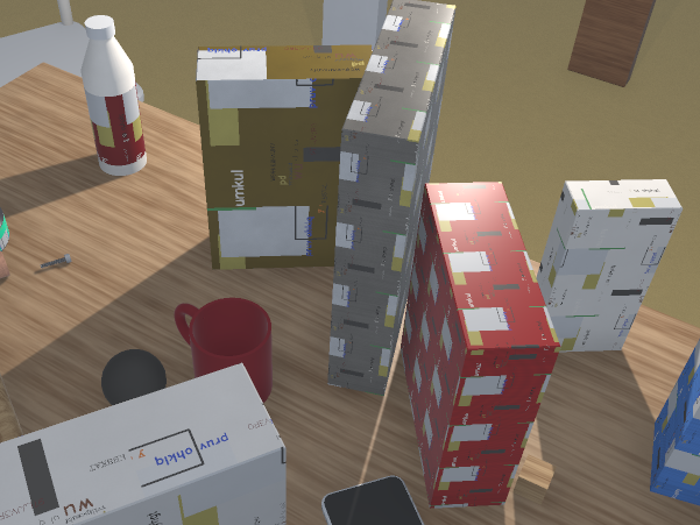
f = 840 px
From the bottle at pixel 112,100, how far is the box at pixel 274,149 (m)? 0.245 m
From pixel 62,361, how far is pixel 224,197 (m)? 0.220 m
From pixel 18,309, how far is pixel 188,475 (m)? 0.534 m
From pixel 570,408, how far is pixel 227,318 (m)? 0.326 m
